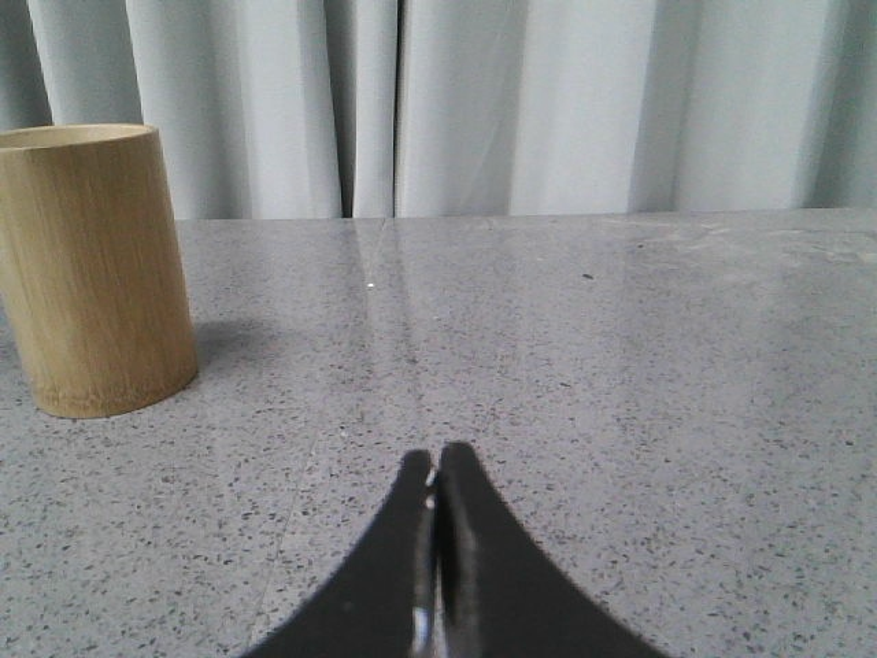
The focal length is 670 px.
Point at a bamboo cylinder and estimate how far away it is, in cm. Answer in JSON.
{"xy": [92, 287], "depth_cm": 30.1}
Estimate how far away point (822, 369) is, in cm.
35.8
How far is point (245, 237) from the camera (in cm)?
61.5
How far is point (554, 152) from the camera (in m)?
0.683
